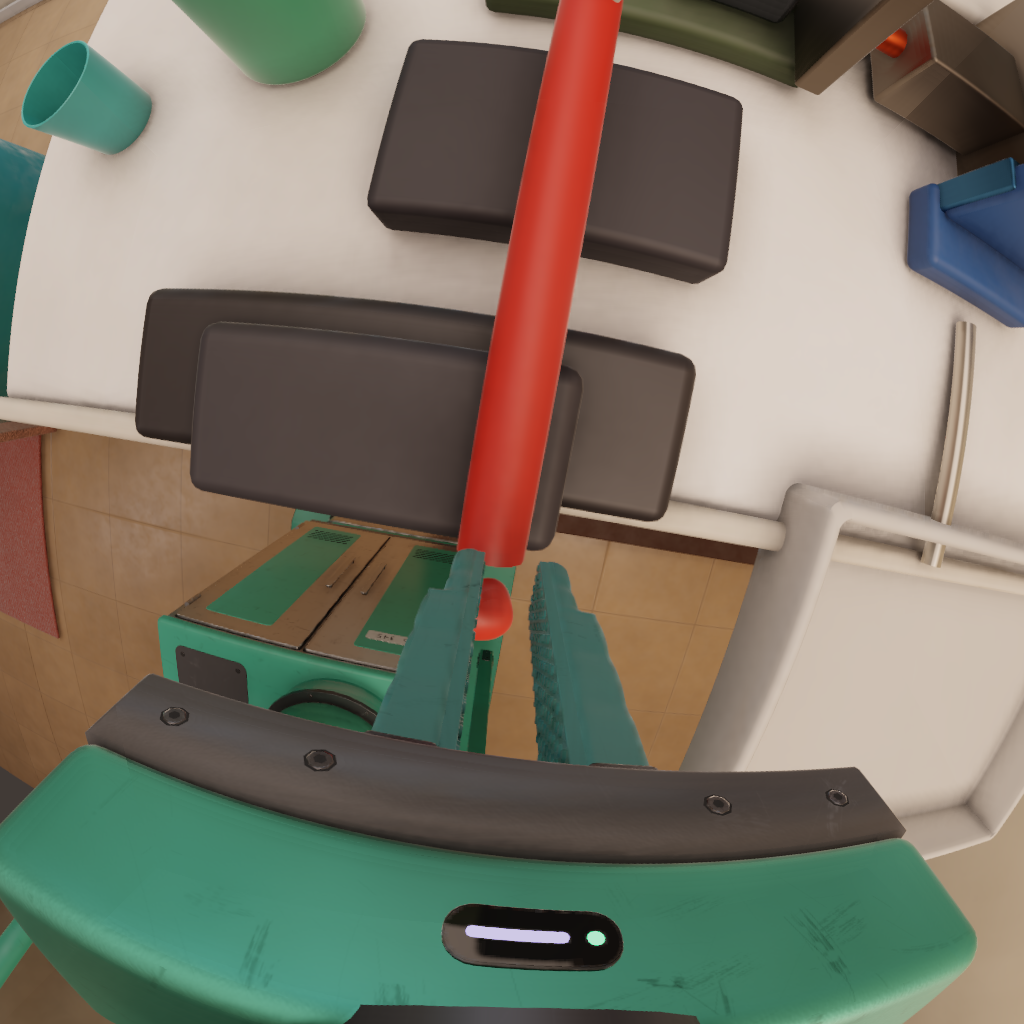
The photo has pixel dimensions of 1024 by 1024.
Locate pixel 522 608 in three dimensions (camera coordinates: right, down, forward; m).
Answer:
(0.028, 0.254, 1.369)

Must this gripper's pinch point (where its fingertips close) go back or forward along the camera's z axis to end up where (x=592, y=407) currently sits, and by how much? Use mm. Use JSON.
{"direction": "forward", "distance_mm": 48}

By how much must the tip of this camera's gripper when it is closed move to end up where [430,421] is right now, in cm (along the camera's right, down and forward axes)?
(-3.6, -7.0, 3.0)

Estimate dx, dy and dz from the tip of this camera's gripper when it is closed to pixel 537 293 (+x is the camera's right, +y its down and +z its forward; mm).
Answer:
(12, -112, -16)

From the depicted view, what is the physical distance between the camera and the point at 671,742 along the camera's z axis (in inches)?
58.20

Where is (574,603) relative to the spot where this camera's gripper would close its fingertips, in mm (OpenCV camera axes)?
(22, 1, -39)

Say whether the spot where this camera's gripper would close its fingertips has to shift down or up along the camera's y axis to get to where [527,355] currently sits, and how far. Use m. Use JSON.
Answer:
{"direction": "up", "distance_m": 0.089}

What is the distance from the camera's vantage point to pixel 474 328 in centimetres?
24.6

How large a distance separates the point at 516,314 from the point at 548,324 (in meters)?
0.013

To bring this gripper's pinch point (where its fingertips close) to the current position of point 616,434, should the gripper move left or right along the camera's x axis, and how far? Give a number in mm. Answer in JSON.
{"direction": "right", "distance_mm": 54}

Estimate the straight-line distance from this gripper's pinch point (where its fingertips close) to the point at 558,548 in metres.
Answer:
1.130

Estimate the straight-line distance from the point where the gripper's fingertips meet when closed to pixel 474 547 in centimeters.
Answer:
2.2

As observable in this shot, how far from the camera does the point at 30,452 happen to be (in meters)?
1.251

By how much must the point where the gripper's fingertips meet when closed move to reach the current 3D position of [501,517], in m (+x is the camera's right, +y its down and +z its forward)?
(-0.002, -0.026, 0.005)

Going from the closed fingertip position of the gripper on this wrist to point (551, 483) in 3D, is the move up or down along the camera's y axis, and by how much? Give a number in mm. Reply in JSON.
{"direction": "up", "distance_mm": 42}

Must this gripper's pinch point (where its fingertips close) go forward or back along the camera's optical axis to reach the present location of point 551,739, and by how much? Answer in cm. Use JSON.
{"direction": "back", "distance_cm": 9.8}

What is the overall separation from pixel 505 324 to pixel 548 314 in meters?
0.017

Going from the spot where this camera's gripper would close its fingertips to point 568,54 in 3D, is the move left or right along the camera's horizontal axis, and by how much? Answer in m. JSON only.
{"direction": "right", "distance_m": 0.026}

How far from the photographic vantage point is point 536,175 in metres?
0.181

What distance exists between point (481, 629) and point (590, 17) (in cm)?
27.5
